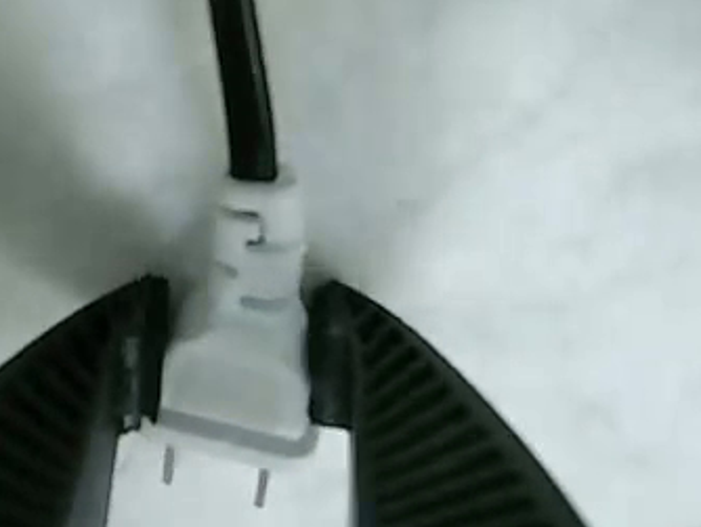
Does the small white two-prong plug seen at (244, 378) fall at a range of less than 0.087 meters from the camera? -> no
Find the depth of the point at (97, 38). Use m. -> about 0.102 meters
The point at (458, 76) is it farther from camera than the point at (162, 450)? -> no
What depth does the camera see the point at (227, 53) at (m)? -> about 0.100 meters
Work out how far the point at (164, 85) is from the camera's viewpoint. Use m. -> about 0.106 meters
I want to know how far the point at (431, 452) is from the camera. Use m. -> about 0.100 meters
